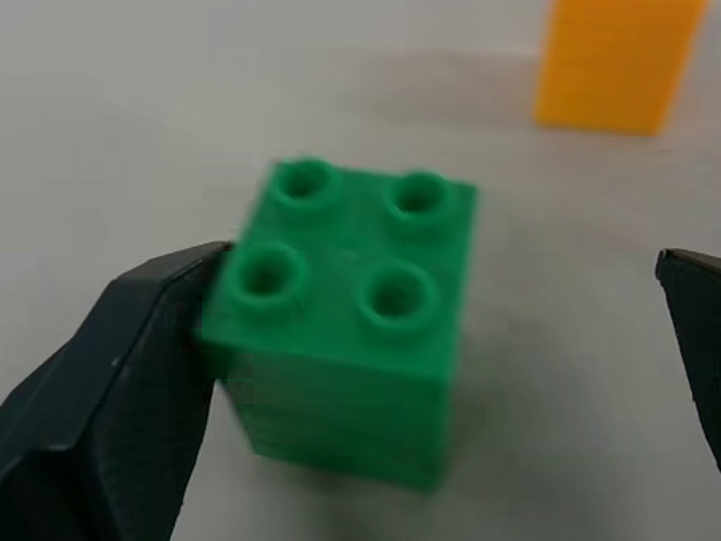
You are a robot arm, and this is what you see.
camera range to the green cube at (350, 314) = 8.0cm
